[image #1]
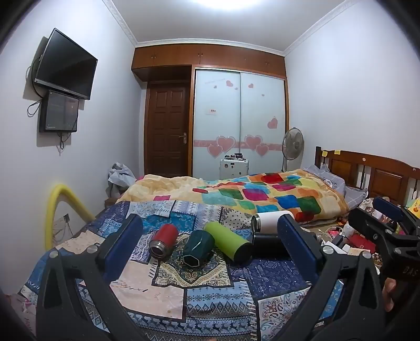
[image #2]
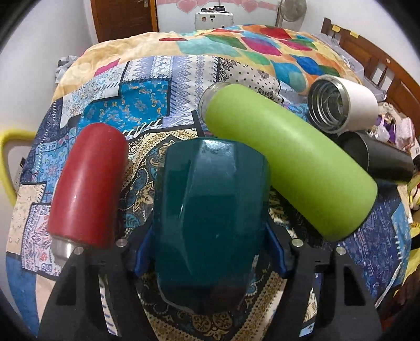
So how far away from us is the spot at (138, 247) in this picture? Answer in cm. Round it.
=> It's about 7cm away.
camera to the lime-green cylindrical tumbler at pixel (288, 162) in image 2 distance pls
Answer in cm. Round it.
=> I'd estimate 10cm.
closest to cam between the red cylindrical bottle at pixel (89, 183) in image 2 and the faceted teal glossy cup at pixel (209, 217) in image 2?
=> Closer: the faceted teal glossy cup
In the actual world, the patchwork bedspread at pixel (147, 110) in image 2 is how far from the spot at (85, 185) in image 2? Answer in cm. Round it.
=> Estimated: 26cm.
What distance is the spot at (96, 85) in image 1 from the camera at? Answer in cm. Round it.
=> 122cm, roughly.
